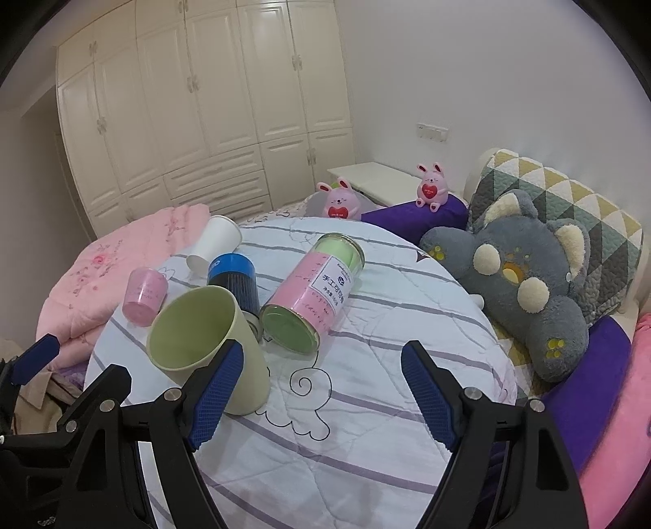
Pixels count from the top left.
**Question:** If the left and right halves of the photo were swapped, would the pale green cup at 191,329 end up in the right half?
**Answer:** yes

**Question:** If the grey plush toy and the white paper cup at 220,237 got mixed up and traded places, where would the white paper cup at 220,237 sit relative to the grey plush toy afterward, right or left?
**Answer:** right

**Question:** From the camera's view, which way should the pale green cup at 191,329 be slid if it is meant to get closer to the grey plush toy sideways: left or right?
**Answer:** right

**Question:** To separate the green lid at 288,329 from the pink jar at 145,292 by inserting the gripper between them, on which side of the green lid does it enter in the image, left or right?
**Answer:** left

**Question:** If the pink jar were slid straight up to the top edge of the photo, would it still be in the right half?
**Answer:** no

**Question:** Suppose the gripper picks items starting from the bottom of the frame and working up. Which of the green lid or the white paper cup at 220,237 does it pick first?
**Answer:** the green lid

